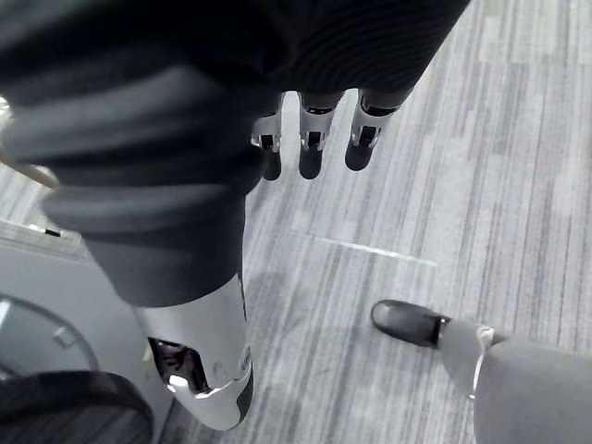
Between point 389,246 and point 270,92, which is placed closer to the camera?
point 270,92

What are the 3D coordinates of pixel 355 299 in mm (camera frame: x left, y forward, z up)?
(-138, 570, -139)

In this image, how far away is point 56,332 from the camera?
0.339m

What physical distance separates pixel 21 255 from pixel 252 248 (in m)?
0.420

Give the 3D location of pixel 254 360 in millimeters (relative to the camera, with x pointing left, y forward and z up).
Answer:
(71, 591, -273)

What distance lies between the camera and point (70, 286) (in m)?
0.347

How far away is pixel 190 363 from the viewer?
2.52 inches

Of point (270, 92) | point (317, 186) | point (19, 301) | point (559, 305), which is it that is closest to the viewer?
point (270, 92)

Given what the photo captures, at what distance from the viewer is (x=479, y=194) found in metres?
0.567

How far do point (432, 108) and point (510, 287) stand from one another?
0.419 meters

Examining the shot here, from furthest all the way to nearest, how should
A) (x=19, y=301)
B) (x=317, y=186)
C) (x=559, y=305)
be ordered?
(x=317, y=186)
(x=559, y=305)
(x=19, y=301)

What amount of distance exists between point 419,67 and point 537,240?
613 mm

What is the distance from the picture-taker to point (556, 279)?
0.488 m

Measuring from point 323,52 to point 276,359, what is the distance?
1.963 feet

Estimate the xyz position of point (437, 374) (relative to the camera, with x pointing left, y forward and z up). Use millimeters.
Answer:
(-265, 495, -255)

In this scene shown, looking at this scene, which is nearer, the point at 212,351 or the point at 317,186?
the point at 212,351

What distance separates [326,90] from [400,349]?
0.552 metres

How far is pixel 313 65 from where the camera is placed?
0.068 m

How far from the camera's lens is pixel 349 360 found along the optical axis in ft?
1.769

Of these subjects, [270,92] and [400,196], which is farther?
[400,196]

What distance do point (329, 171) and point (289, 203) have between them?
0.407 ft

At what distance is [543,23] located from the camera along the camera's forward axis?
2.065ft

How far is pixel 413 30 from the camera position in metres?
0.062
